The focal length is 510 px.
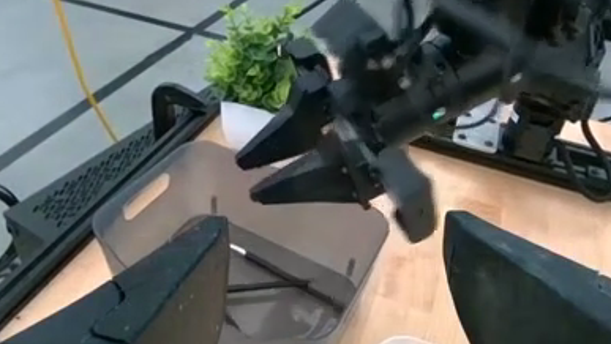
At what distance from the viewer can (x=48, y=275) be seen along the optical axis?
1.395 feet

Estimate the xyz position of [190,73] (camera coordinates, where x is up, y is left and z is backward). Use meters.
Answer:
(0.476, 0.557, -2.420)

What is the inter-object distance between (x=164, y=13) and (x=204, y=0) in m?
0.309

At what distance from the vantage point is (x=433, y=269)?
0.477m

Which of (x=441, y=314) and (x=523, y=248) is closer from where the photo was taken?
(x=523, y=248)

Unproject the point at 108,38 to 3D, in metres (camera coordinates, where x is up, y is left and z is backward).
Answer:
(0.715, 1.060, -2.658)

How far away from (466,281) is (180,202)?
1.330 feet

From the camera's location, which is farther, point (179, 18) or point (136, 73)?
point (179, 18)

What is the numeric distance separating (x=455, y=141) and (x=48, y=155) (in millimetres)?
1733

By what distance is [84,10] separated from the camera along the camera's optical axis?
2.896m

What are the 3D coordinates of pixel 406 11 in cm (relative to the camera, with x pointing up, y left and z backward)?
(9.9, -6.2, -31.1)

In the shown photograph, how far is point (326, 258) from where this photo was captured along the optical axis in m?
0.456

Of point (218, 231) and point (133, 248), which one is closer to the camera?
point (218, 231)

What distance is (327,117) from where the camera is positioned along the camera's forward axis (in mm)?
368

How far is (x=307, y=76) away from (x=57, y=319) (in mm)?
316

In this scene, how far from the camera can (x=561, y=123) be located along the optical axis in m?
0.559

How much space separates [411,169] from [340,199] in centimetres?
6.6

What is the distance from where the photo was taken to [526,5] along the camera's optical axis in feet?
0.973

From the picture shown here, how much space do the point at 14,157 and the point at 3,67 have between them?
74.6 cm

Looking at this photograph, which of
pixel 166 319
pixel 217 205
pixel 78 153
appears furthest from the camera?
pixel 78 153

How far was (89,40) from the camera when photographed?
262.6 centimetres

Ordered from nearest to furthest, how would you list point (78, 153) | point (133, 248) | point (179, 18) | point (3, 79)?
point (133, 248)
point (78, 153)
point (3, 79)
point (179, 18)

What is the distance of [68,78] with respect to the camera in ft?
7.642
